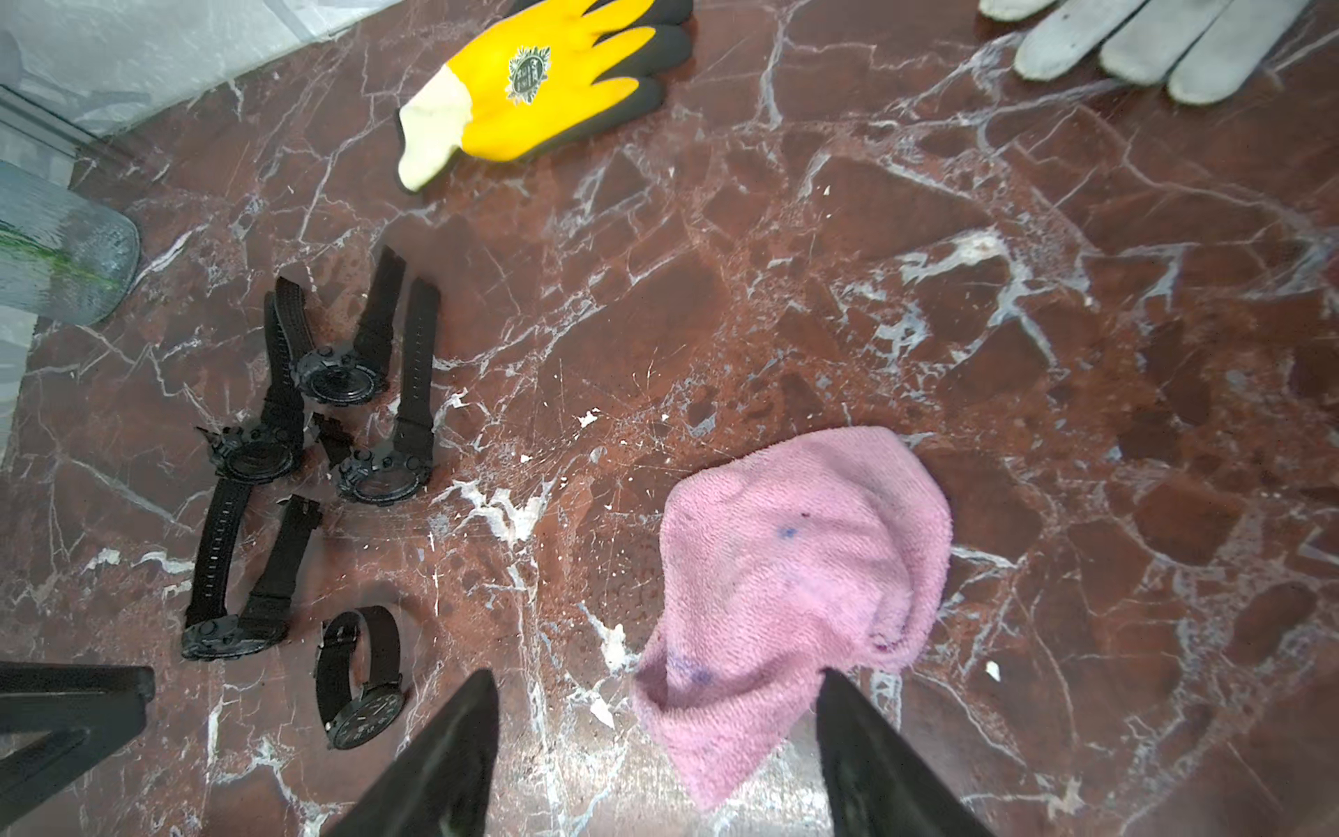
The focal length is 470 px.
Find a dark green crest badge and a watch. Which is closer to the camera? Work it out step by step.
Dark green crest badge: at (527, 71), depth ~ 34.4 cm
Watch: at (360, 716), depth ~ 27.9 cm
Comparison: 27.9 < 34.4
Closer: watch
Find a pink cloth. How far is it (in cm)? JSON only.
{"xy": [806, 536], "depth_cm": 21.7}
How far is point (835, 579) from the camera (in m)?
0.20
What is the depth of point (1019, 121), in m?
0.26
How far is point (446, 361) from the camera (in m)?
0.35
